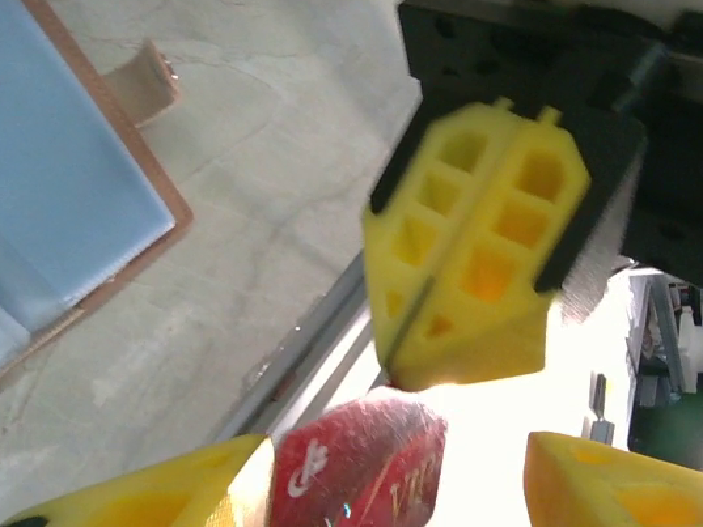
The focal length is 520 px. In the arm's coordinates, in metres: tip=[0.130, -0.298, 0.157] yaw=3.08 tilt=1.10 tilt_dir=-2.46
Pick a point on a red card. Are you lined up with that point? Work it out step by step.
Red card: at (356, 472)
Going straight down, the gripper lands at: (52, 417)
Error right in the image ~ 0.011 m
Error up in the image ~ -0.006 m
Image right, in the arm's axes = (cos(yaw), sin(yaw)) = (cos(3.08), sin(3.08)) = (-0.998, 0.062)
Image up, in the arm's axes = (-sin(yaw), cos(yaw)) = (-0.062, -0.998)
Move = error right * image right + error up * image up = 0.011 * (-0.998, 0.062) + (-0.006) * (-0.062, -0.998) = (-0.011, 0.007) m
Goal = tip + move = (0.130, -0.298) + (-0.011, 0.007) = (0.119, -0.291) m
Length of the move = sqrt((-0.011)**2 + 0.007**2) = 0.013 m
Lined up (within 0.02 m)? 0.013 < 0.02, so yes
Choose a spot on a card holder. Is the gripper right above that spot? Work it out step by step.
Card holder: at (62, 198)
Going straight down, the gripper lands at: (52, 417)
Error right in the image ~ -0.010 m
Error up in the image ~ 0.071 m
Image right, in the arm's axes = (cos(yaw), sin(yaw)) = (cos(3.08), sin(3.08)) = (-0.998, 0.062)
Image up, in the arm's axes = (-sin(yaw), cos(yaw)) = (-0.062, -0.998)
Move = error right * image right + error up * image up = -0.010 * (-0.998, 0.062) + 0.071 * (-0.062, -0.998) = (0.006, -0.071) m
Goal = tip + move = (0.130, -0.298) + (0.006, -0.071) = (0.136, -0.369) m
Length of the move = sqrt(0.006**2 + (-0.071)**2) = 0.071 m
Lined up (within 0.02 m)? 0.071 >= 0.02, so no
